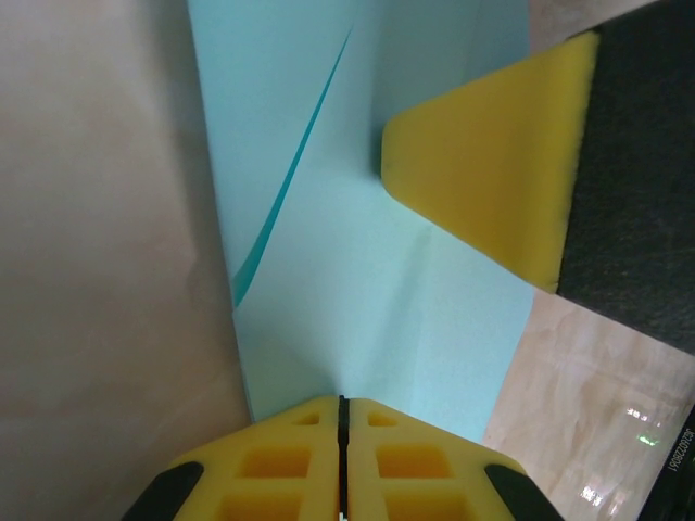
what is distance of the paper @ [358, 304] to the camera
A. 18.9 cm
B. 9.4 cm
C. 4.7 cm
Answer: B.
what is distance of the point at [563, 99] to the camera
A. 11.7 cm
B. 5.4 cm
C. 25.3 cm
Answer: B.
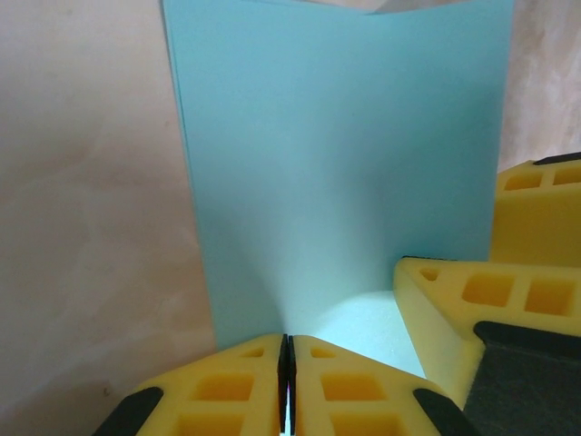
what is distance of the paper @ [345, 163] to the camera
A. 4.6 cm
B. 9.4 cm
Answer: B.
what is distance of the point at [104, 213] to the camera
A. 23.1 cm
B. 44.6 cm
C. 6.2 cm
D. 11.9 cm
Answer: C.
